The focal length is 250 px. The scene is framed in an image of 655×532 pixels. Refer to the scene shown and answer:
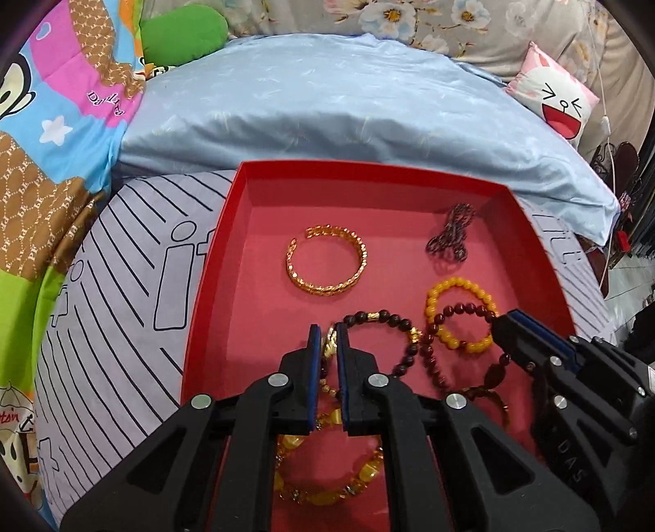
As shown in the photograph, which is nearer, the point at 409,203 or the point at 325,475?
the point at 325,475

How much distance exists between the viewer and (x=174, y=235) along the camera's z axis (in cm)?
19.5

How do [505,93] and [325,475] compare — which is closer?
[325,475]

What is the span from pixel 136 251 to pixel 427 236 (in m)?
0.265

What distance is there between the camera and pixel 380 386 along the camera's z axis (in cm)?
7.4

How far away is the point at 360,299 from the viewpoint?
0.562 ft

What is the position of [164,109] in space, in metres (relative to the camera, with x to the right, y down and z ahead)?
(-0.253, -0.242, 0.273)

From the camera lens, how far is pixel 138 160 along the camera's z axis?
26.1cm

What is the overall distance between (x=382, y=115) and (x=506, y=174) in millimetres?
223

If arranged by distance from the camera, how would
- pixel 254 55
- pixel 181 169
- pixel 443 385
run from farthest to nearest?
pixel 254 55
pixel 181 169
pixel 443 385

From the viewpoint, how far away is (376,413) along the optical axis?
2.65 inches

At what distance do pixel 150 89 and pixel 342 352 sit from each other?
653 mm

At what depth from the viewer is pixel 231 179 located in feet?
0.777

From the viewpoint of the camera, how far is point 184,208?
0.214 metres

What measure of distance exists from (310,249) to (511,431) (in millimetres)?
211

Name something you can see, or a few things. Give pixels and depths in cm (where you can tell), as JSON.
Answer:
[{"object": "dark chain", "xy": [450, 237]}, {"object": "red tray", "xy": [369, 172], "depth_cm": 18.6}, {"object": "blue pillow", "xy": [348, 107], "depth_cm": 27.7}, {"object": "gold bangle", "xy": [326, 262]}, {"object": "dark red bead bracelet", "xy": [455, 309]}, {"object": "cartoon quilt", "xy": [62, 123]}]

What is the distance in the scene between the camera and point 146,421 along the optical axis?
111mm

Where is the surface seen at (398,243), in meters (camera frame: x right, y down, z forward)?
(0.058, -0.018, 0.200)
